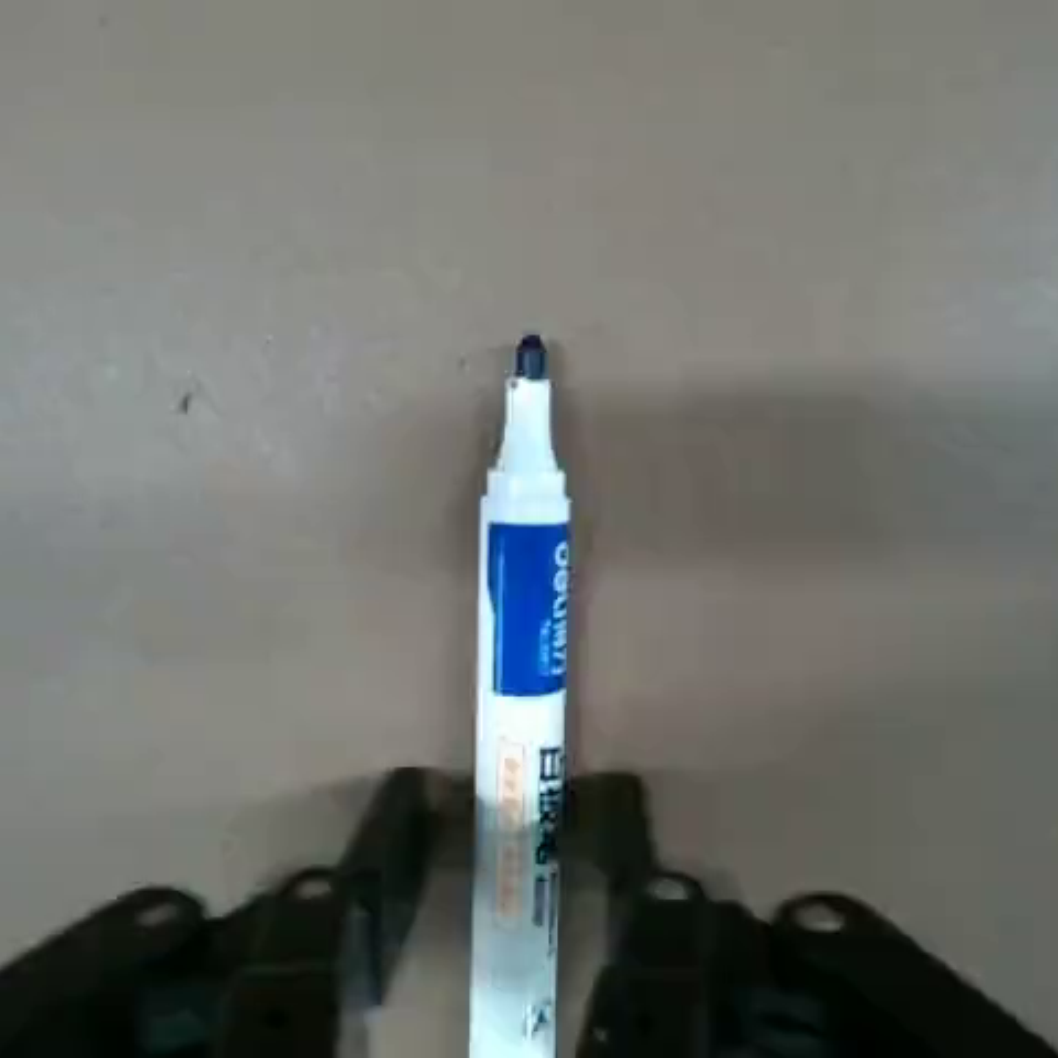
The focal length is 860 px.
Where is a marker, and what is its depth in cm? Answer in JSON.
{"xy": [525, 508], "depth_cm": 13.3}
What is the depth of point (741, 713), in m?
0.15
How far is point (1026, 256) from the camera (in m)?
0.14
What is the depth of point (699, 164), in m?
0.14
